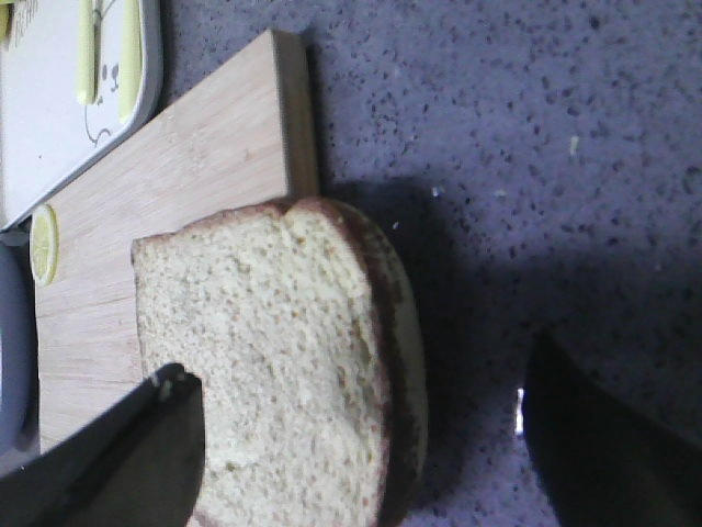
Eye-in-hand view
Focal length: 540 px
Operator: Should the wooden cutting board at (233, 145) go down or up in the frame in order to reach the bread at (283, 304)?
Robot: Down.
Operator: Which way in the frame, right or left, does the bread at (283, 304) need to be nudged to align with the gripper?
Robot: Right.
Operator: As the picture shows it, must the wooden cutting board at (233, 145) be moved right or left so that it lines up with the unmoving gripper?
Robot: Right.
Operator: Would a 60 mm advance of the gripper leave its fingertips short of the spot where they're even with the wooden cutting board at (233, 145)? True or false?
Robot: True.
